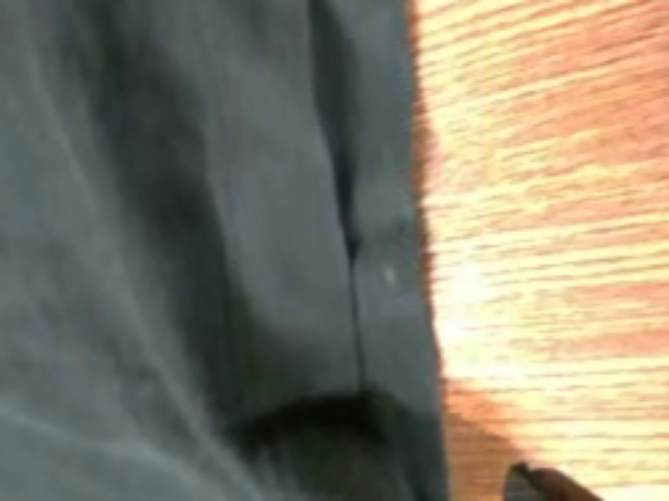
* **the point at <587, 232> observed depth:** 14.8 centimeters
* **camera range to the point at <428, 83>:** 14.4 centimeters
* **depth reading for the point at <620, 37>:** 13.2 centimeters
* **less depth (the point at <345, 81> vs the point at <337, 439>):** the point at <345, 81>
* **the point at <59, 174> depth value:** 17.5 centimeters
